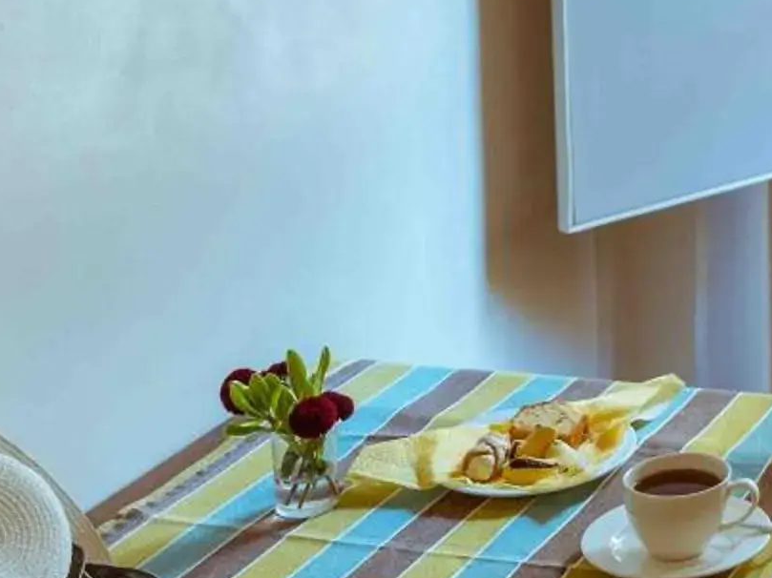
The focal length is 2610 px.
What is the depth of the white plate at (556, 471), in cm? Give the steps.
Endpoints: (451, 492), (638, 429)
True span ~ 16.0 cm
Span in the image = sqrt((638 - 451)**2 + (492 - 429)**2) = 197 px
Depth = focal length * true span / span in the image = 2610 * 16.0 / 197 = 212.0 cm
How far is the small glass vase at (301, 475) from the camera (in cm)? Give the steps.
Endpoints: (295, 439), (295, 524)
True span ~ 6.9 cm
Span in the image = 524 - 439 = 85 px
Depth = focal length * true span / span in the image = 2610 * 6.9 / 85 = 211.9 cm
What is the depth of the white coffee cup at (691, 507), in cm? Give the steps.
Endpoints: (624, 505), (755, 505)
True span ~ 9.8 cm
Span in the image = 755 - 624 = 131 px
Depth = focal length * true span / span in the image = 2610 * 9.8 / 131 = 195.3 cm
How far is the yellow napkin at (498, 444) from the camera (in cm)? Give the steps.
Endpoints: (347, 485), (684, 402)
True span ~ 29.3 cm
Span in the image = sqrt((684 - 347)**2 + (485 - 402)**2) = 347 px
Depth = focal length * true span / span in the image = 2610 * 29.3 / 347 = 220.4 cm
